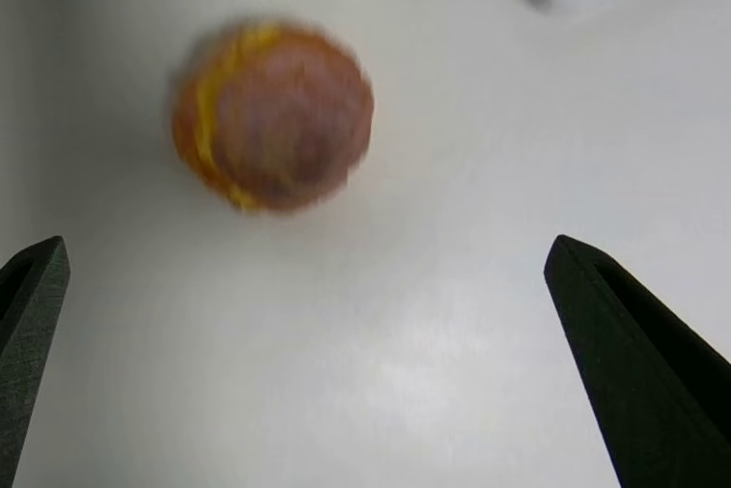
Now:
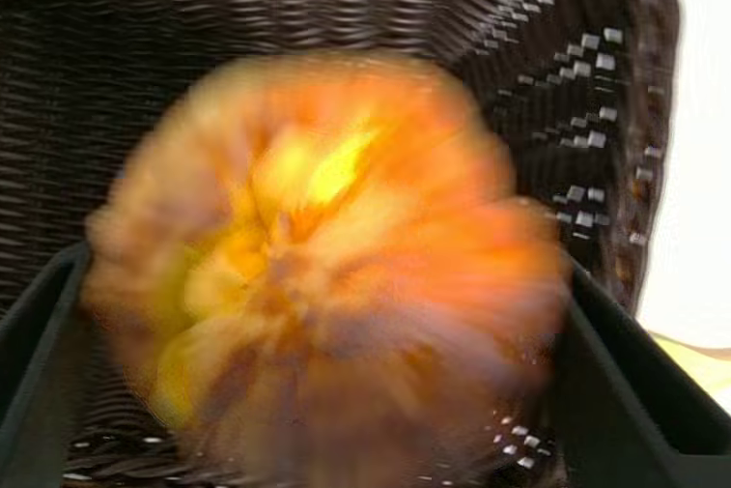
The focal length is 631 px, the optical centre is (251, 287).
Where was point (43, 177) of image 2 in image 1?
out of view
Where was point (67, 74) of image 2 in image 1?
out of view
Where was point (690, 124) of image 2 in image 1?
out of view
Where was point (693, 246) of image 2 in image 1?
out of view
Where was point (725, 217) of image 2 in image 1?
out of view
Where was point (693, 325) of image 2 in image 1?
out of view
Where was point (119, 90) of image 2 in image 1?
out of view
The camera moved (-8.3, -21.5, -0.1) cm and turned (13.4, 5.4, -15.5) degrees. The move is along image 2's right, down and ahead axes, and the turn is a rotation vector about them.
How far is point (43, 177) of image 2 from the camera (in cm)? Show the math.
In image 1: out of view, so can't triangulate
Depth ≈ 27.0 cm
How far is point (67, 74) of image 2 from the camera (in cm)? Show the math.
In image 1: out of view, so can't triangulate
Depth ≈ 27.1 cm
